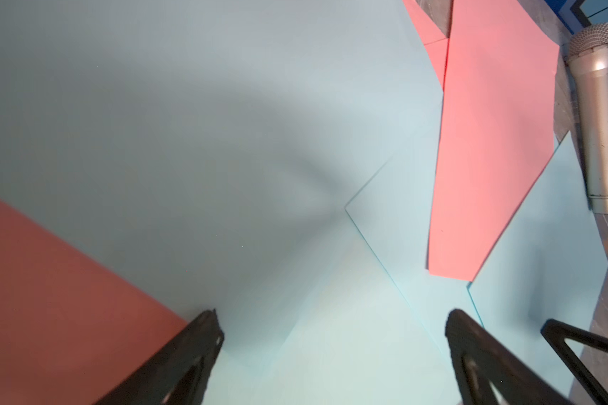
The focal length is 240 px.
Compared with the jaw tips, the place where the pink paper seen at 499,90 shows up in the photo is higher.
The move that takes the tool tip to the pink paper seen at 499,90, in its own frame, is 17 cm right, 6 cm up and 19 cm forward.
